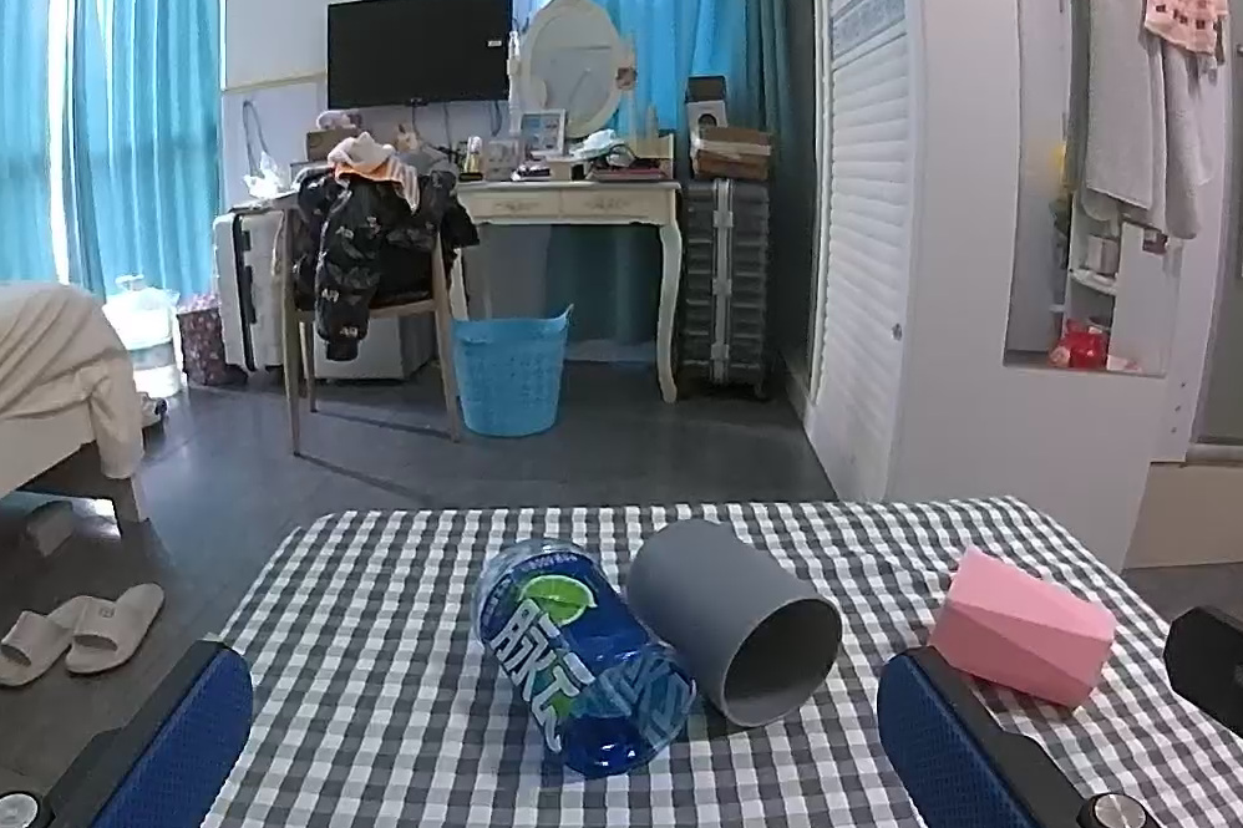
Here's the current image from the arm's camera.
**how far apart the blue plastic bottle at (607,696) and the grey cup at (746,628)
Roughly is fine. Answer in a sentence.**
The estimated distance from the grey cup at (746,628) to the blue plastic bottle at (607,696) is 0.07 m.

**Edge to edge, how wide is the blue plastic bottle? Roughly is fine. Tell me briefly.**
Measured across, the blue plastic bottle comes to 0.06 m.

**What depth would a depth sensor at the camera report for the grey cup? Roughly is fine. Answer in a sentence.**
The camera sees the grey cup at a depth of 0.32 m.

**What is the depth value of the blue plastic bottle? Roughly is fine. Answer in a sentence.**
The distance from the camera to the blue plastic bottle comes out to 0.29 m.

